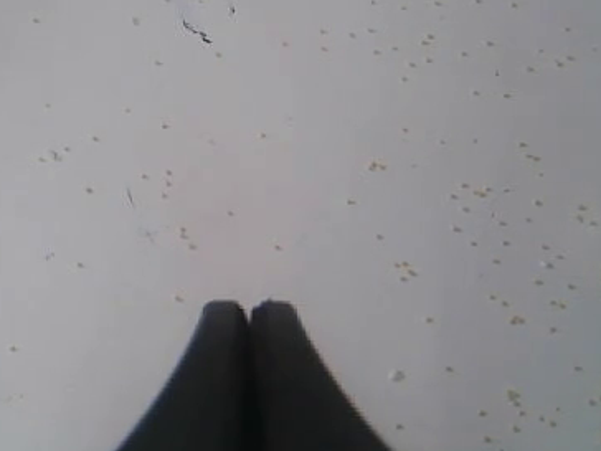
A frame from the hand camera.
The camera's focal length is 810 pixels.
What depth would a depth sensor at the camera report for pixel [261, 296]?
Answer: 0.294 m.
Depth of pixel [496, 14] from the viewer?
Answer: 0.317 m.
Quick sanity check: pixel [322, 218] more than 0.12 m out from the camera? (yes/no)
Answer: Yes.
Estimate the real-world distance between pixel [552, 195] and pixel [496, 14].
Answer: 0.073 m.
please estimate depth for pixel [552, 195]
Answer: 0.305 m.
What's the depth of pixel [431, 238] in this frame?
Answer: 0.300 m.
